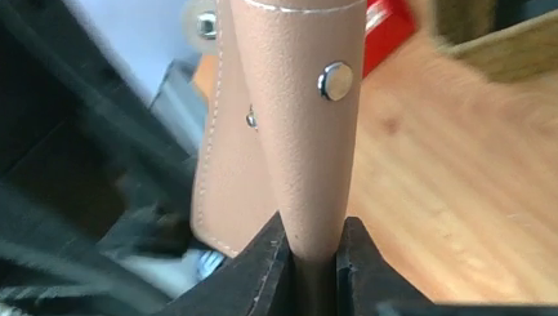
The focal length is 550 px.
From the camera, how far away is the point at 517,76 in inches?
12.84

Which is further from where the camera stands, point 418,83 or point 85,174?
point 418,83

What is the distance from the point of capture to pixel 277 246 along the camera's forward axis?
11.5 cm

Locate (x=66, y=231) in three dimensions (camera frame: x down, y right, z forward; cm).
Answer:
(2.2, -6.3, 17.4)

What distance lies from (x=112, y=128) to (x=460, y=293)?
24.5cm

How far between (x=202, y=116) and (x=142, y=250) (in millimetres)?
245

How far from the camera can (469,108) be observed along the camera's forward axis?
0.362 meters

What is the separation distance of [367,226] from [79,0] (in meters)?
0.466

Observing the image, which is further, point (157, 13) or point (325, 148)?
point (157, 13)

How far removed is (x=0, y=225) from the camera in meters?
0.169

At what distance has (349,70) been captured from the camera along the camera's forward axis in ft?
0.295

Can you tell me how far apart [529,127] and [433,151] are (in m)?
0.073

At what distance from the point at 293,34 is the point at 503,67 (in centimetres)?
26.5

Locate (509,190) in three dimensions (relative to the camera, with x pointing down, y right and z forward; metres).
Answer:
(0.020, 0.142, 0.327)

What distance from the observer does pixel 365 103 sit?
44.6cm

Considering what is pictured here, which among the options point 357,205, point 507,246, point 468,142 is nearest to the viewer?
point 507,246

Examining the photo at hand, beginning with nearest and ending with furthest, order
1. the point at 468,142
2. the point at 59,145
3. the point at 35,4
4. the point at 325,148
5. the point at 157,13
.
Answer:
1. the point at 325,148
2. the point at 35,4
3. the point at 59,145
4. the point at 468,142
5. the point at 157,13

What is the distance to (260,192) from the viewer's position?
16.4 cm

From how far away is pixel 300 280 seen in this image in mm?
115

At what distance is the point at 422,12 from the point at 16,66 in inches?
12.04

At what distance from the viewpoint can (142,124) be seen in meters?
0.195

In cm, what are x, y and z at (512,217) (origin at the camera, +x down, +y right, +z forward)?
(3.6, 14.2, 32.1)

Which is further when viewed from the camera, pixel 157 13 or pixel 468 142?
pixel 157 13
